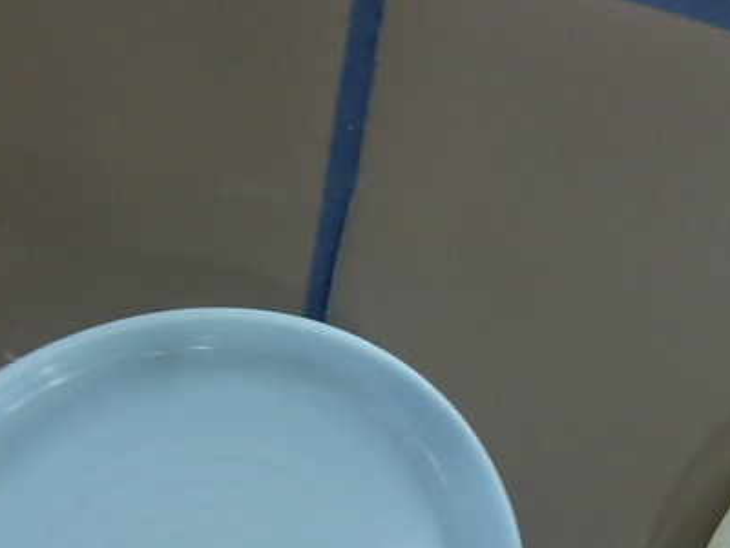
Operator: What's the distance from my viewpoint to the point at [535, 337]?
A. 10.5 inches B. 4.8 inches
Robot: A
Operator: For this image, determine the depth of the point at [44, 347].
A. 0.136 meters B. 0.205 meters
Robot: B
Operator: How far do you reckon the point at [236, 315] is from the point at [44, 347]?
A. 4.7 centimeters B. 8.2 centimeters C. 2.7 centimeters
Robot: A
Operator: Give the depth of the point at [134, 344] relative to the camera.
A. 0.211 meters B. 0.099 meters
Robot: A
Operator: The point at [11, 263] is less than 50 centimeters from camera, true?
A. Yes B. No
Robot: A
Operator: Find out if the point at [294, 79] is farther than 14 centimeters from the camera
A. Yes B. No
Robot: A
